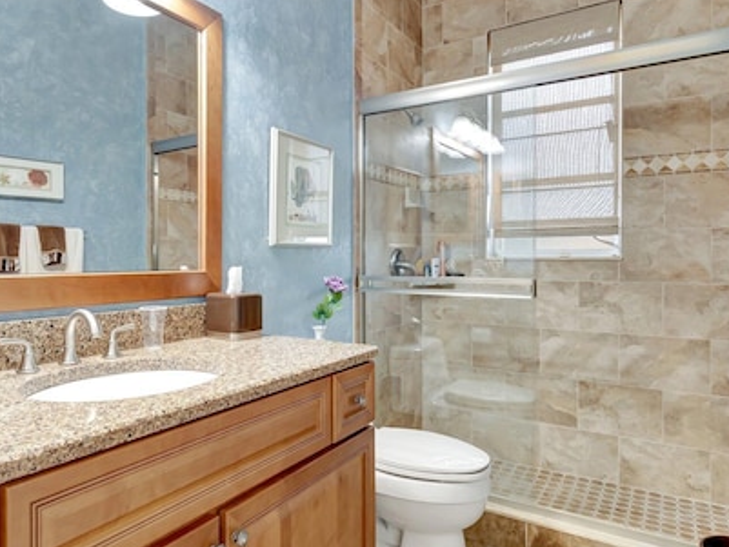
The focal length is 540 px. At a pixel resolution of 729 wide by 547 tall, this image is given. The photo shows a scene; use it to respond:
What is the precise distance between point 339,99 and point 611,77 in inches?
43.7

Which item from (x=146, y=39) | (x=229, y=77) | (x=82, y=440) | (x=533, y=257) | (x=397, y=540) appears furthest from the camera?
(x=533, y=257)

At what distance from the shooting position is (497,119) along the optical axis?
94.5 inches

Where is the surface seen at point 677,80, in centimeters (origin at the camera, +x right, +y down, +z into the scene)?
(137, -86, 253)

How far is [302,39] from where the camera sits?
2098 mm

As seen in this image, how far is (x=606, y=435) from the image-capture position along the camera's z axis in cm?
271

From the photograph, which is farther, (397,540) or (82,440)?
(397,540)

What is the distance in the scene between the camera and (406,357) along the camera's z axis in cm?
273

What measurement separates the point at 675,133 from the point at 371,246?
56.7 inches

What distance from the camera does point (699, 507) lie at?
2480 millimetres

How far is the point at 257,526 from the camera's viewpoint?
1069mm

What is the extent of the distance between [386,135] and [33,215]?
67.2 inches

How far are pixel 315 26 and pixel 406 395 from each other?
1.76m

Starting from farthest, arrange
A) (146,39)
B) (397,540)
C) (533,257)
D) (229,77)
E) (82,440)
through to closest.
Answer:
(533,257) > (397,540) > (229,77) > (146,39) > (82,440)

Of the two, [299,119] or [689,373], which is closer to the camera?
[299,119]

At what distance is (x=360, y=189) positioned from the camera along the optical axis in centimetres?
255

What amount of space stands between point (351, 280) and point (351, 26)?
1.15 meters

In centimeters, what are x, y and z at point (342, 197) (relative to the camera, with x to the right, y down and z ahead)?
(-11, -34, 242)

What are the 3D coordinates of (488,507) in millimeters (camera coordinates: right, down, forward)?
(502, 973, 2320)

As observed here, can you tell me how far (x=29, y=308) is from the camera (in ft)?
3.82

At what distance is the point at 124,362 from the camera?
126 centimetres

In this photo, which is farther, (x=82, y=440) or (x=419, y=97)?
(x=419, y=97)

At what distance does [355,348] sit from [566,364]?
166 centimetres
